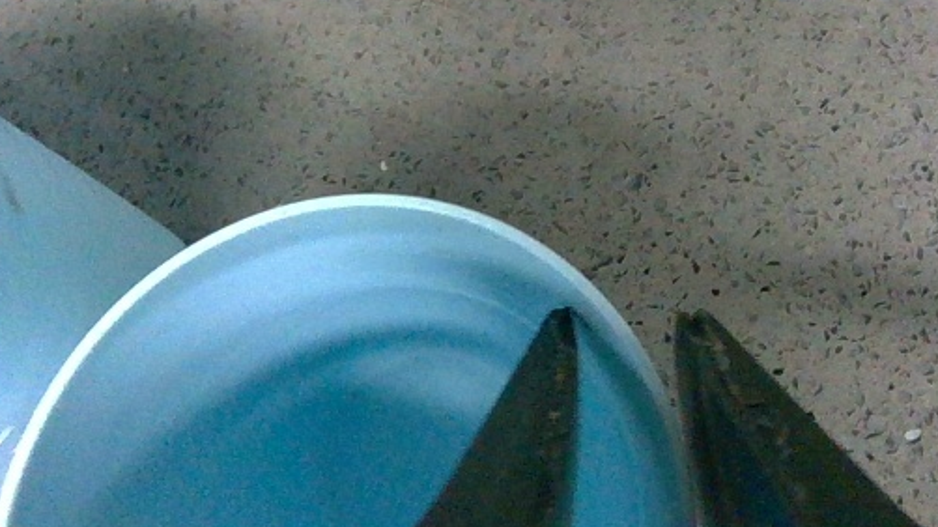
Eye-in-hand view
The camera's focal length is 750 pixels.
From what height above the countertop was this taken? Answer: around 178 millimetres
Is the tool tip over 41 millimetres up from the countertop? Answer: yes
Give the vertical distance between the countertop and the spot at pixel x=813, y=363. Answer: around 0 millimetres
